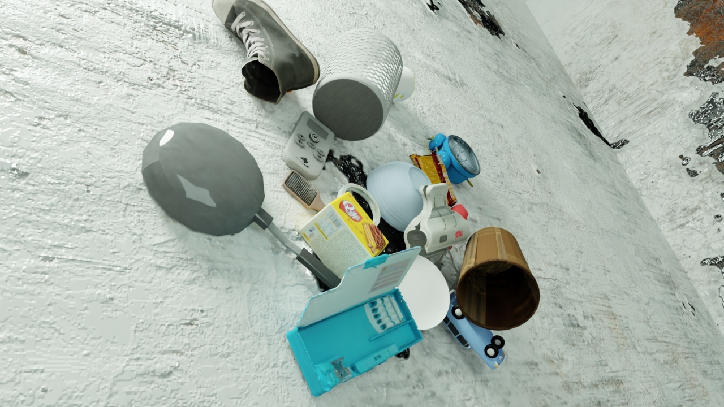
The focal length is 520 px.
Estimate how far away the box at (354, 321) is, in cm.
73.9
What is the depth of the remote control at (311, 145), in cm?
92.4
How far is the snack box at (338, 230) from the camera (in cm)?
80.1
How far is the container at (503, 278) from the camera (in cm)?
91.7
